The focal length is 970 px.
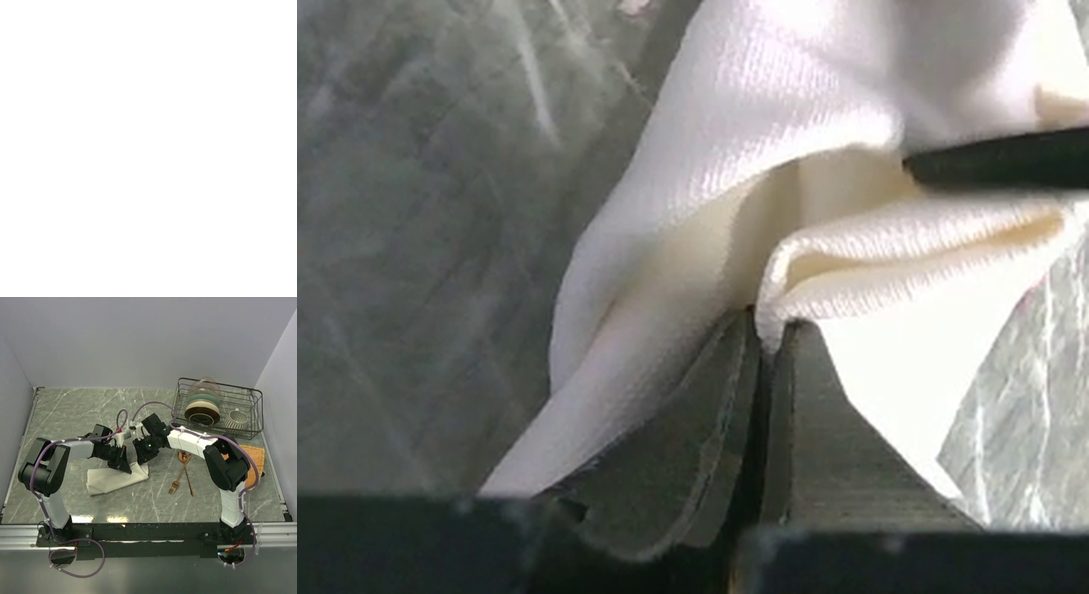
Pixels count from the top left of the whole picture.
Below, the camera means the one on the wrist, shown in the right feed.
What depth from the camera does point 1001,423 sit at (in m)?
0.232

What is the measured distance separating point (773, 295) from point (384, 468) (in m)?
0.054

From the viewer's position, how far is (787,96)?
128 millimetres

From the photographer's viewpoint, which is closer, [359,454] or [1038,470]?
[359,454]

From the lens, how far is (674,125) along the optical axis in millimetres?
131

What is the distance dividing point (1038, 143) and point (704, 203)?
0.149 ft

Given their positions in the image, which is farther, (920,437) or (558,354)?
(920,437)

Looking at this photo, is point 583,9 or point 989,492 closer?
point 583,9

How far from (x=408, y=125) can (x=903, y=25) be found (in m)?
0.069

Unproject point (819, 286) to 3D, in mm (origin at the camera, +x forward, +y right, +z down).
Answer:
(131, 18, -2)

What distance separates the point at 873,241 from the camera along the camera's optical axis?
127 millimetres

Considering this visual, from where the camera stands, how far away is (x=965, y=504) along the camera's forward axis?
0.232m

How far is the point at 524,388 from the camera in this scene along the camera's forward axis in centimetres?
14.0

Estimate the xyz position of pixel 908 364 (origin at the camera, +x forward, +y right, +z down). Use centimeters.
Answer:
(16.1, 3.7, 1.1)

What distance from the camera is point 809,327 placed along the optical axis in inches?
5.31

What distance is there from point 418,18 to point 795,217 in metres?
0.053

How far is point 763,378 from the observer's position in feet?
0.384
